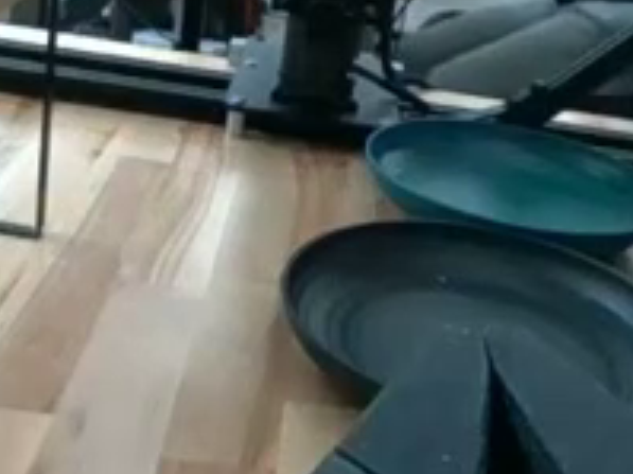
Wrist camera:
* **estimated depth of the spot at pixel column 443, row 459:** 7.3 cm
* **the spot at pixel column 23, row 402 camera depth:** 42.3 cm
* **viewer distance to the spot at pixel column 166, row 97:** 76.6 cm
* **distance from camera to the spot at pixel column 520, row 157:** 71.6 cm
